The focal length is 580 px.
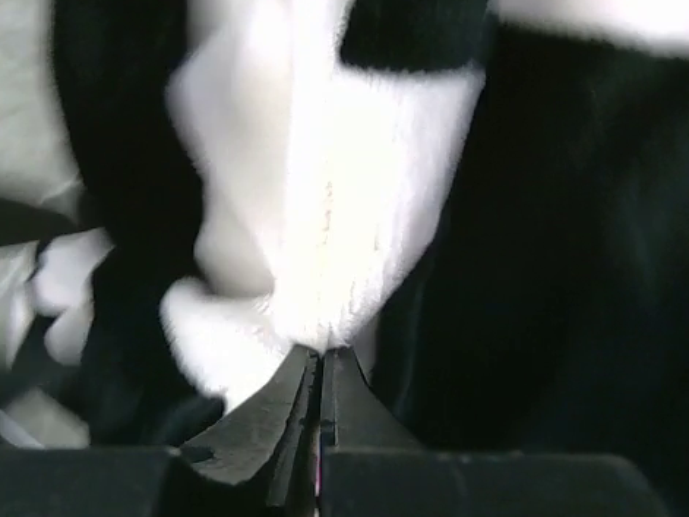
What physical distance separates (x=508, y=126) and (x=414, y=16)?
0.058 metres

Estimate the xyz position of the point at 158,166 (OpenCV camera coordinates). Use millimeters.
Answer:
(-80, -40, 250)

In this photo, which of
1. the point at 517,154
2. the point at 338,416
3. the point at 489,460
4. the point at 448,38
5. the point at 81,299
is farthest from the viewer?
the point at 81,299

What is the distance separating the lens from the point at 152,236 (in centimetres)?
26.0

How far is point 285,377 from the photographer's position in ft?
0.359

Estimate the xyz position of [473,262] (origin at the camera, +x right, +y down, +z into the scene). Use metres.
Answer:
(0.044, 0.002, 0.195)

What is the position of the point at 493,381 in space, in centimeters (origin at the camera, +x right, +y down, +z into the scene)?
(5.1, 4.2, 19.4)

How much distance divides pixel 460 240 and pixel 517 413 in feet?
0.200

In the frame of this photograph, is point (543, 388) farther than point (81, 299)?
No

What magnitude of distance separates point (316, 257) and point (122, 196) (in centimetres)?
14.2

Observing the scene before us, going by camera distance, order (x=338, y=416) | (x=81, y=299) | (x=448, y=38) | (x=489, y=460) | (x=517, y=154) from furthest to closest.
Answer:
(x=81, y=299)
(x=517, y=154)
(x=448, y=38)
(x=338, y=416)
(x=489, y=460)

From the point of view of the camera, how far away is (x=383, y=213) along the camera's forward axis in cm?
15.6

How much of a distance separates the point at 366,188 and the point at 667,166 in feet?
0.301

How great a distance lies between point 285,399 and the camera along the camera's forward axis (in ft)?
0.319

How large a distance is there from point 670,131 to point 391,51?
0.290 feet

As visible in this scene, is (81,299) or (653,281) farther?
(81,299)

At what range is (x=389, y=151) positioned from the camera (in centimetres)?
15.4

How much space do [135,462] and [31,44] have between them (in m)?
0.327

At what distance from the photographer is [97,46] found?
244mm

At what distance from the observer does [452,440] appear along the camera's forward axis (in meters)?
0.199

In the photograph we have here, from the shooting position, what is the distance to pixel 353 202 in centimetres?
15.5

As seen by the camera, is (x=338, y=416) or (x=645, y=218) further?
(x=645, y=218)

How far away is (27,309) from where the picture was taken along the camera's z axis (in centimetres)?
34.7
